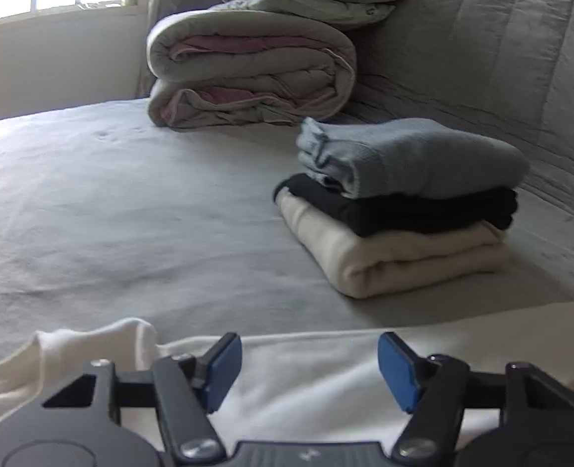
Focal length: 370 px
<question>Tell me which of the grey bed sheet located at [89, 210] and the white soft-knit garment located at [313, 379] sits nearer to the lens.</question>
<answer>Going with the white soft-knit garment.</answer>
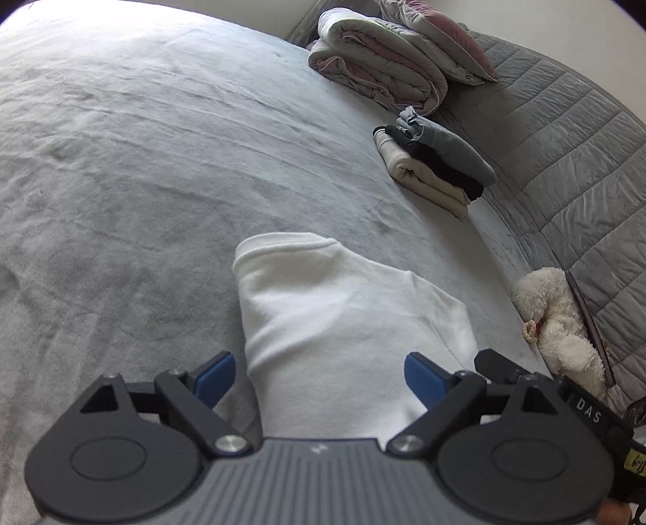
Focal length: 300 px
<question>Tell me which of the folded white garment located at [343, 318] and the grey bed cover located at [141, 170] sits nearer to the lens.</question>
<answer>Going with the folded white garment.</answer>
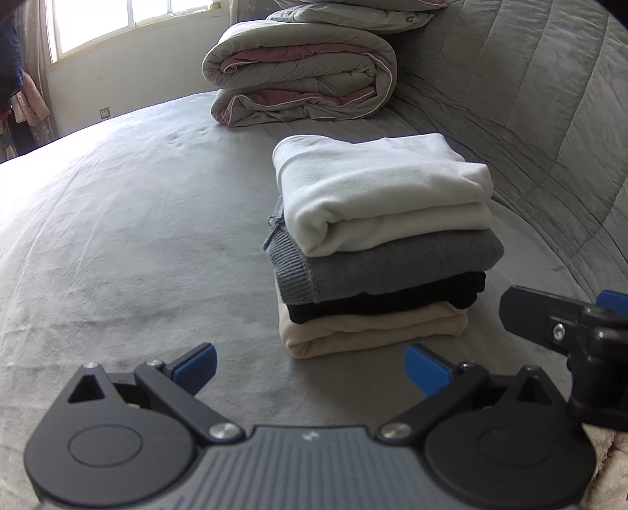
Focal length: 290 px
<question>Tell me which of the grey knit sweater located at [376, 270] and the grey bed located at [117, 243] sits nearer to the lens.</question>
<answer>Going with the grey knit sweater.</answer>
